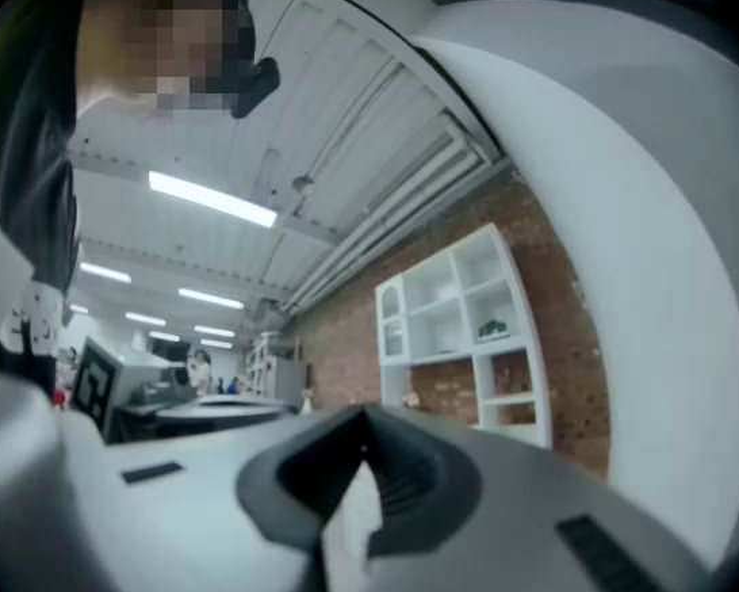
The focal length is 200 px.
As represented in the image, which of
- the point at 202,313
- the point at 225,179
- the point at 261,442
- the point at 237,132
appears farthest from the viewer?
the point at 202,313

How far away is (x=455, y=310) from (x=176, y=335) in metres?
8.59

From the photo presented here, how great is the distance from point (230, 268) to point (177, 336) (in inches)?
216.42

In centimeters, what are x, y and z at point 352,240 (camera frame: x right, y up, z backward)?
(-16.9, 56.4, -203.0)

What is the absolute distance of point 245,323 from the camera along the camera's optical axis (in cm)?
521.5

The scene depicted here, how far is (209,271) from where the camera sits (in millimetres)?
3050

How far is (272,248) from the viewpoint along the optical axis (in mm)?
2708

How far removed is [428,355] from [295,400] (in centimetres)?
244.2

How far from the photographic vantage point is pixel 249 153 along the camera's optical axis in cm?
145.7

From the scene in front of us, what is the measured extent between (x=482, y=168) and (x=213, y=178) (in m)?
2.42

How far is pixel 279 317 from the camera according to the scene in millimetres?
4121

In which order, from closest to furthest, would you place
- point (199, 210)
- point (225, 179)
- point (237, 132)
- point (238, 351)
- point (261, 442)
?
point (261, 442)
point (237, 132)
point (225, 179)
point (199, 210)
point (238, 351)

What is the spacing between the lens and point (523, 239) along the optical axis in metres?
1.12

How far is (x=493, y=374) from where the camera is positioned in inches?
42.65

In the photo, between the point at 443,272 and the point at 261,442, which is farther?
the point at 443,272

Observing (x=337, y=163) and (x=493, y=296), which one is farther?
(x=337, y=163)

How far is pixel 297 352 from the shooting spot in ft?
11.75

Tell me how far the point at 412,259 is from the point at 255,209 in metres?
1.49

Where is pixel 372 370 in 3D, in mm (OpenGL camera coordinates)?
(37, -749, -1975)

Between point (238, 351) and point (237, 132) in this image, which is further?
point (238, 351)

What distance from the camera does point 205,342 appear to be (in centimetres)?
571.3

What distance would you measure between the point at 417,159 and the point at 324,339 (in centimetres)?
256.3

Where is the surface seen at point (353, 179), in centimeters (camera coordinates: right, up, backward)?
(-14.5, 113.1, -184.0)
